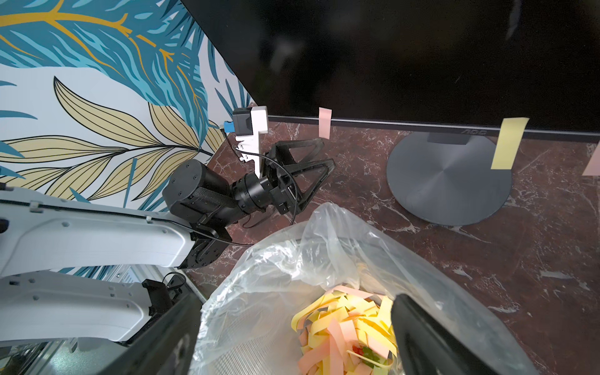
distance, fingertips to the pink sticky note at (323, 112)	11 inches
